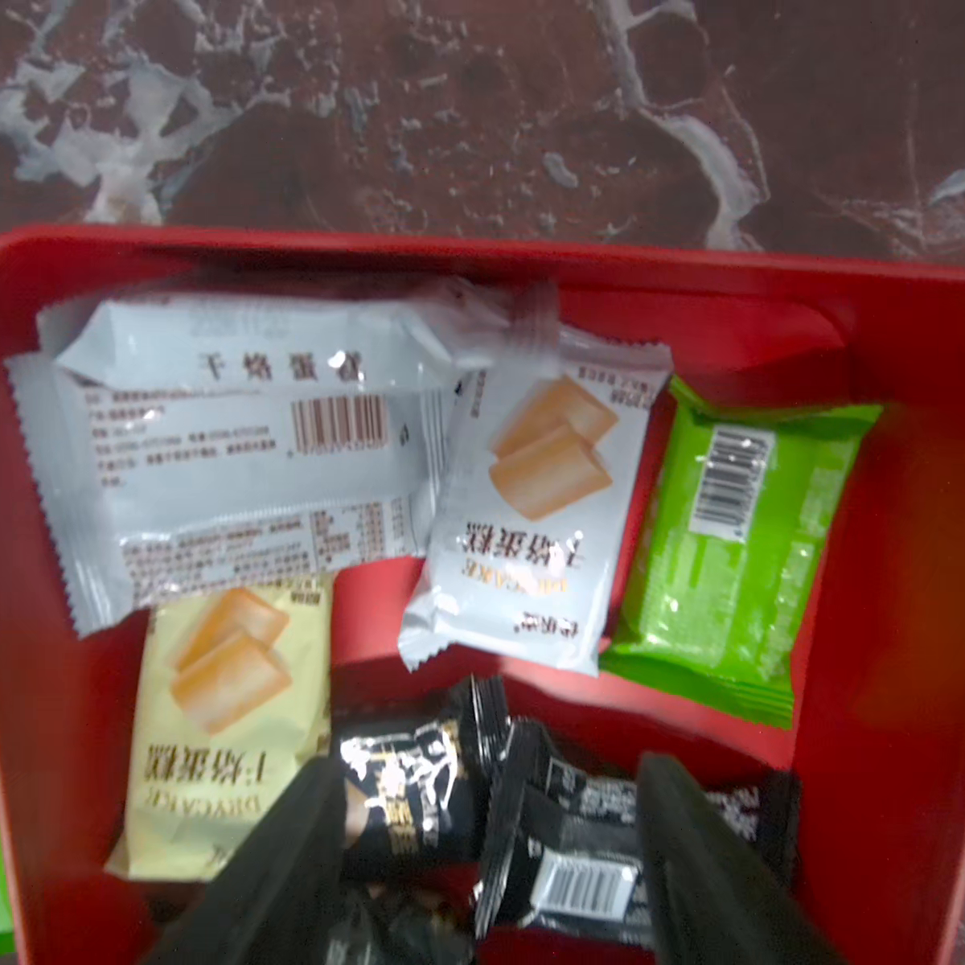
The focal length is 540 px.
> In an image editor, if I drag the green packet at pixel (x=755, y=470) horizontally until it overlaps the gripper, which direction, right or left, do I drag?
left
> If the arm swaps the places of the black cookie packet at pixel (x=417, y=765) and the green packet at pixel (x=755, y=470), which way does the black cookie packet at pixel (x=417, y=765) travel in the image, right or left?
right
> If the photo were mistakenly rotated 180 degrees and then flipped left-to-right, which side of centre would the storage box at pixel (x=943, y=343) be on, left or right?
right
